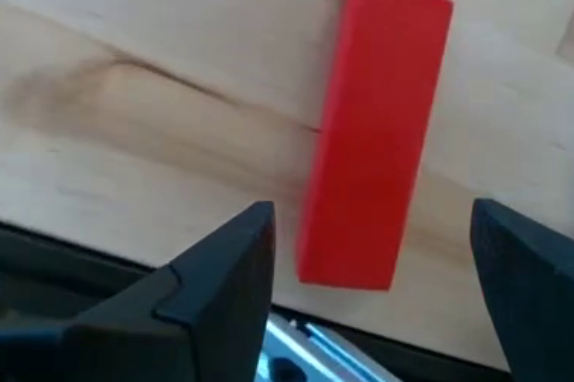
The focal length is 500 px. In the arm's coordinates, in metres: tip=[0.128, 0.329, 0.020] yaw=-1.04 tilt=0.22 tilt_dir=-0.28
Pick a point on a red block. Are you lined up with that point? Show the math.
Red block: pixel (395, 19)
Spot straight below the gripper: (361, 190)
Gap right in the image ≈ 0.008 m
Gap up in the image ≈ 0.044 m
Image right, in the arm's axes = (cos(yaw), sin(yaw)) = (cos(-1.04), sin(-1.04)) = (0.506, -0.862)
Image up, in the arm's axes = (-sin(yaw), cos(yaw)) = (0.862, 0.506)
Move = gap right * image right + gap up * image up = 0.008 * (0.506, -0.862) + 0.044 * (0.862, 0.506) = (0.042, 0.015) m
Goal = tip + move = (0.128, 0.329) + (0.042, 0.015) = (0.170, 0.344) m
Length of the move = sqrt(0.042^2 + 0.015^2) = 0.045 m
Lined up (within 0.02 m)? 0.045 >= 0.02, so no
